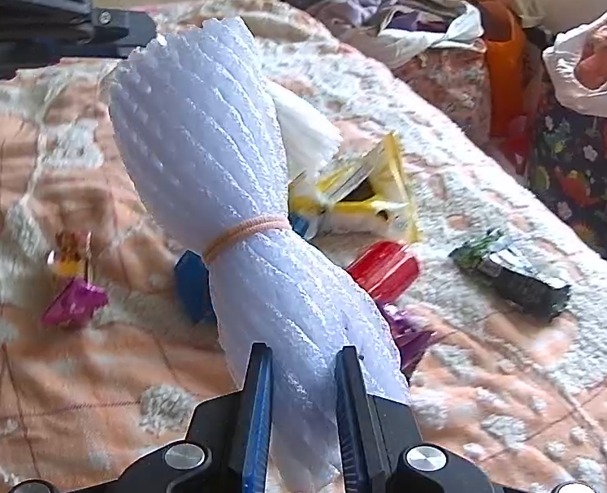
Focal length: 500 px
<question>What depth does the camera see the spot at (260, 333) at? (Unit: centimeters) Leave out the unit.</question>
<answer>12</answer>
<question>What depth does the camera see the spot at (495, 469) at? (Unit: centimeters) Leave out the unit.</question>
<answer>20</answer>
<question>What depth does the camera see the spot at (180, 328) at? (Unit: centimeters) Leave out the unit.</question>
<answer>24</answer>
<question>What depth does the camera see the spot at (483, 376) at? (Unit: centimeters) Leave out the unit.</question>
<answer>24</answer>
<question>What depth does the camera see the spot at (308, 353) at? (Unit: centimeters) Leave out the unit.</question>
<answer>12</answer>
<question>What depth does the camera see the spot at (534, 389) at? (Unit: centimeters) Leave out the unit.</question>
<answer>23</answer>
